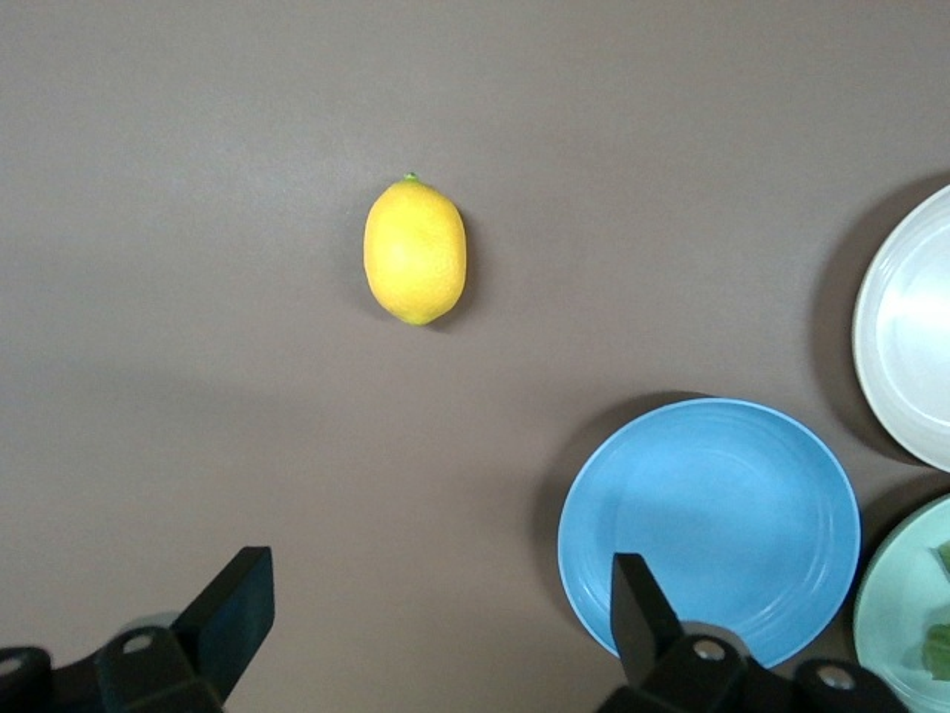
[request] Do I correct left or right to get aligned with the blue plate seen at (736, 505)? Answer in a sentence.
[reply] With respect to the fingers, the blue plate seen at (736, 505) is located on the right.
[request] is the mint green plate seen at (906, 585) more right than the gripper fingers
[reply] yes
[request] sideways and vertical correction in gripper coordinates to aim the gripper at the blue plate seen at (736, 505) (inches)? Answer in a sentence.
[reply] Aligning the claw with the blue plate seen at (736, 505) in the end effector's frame takes 7.3 in to the right and 2.2 in down.
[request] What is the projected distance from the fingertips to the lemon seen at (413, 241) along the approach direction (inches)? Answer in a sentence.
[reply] Ignoring sideways offset, the lemon seen at (413, 241) is ahead of the fingertips along the gripper's pointing direction by 6.7 in.
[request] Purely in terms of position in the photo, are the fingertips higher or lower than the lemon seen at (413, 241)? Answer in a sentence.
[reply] In the photo, the fingertips appear lower than the lemon seen at (413, 241).
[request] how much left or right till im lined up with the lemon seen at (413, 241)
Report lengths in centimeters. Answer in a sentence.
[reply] Laterally, the lemon seen at (413, 241) lies away from the gripper tips by 2.7 cm to the left.
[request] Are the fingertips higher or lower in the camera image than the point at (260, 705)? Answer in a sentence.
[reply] In the camera image, the fingertips appear higher than the point at (260, 705).
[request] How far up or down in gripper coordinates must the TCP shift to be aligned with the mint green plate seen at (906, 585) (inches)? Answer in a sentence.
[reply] In gripper coordinates, the vertical correction needed to align with the mint green plate seen at (906, 585) is 4.4 in down.
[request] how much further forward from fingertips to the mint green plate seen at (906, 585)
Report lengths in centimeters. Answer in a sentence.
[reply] In the pointing direction, the distance still to close between the jaws and the mint green plate seen at (906, 585) is 22.0 cm.
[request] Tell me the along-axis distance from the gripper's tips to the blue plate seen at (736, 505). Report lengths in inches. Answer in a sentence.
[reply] In the gripper's forward direction, the gap from the tips to the blue plate seen at (736, 505) measures 8.9 in.
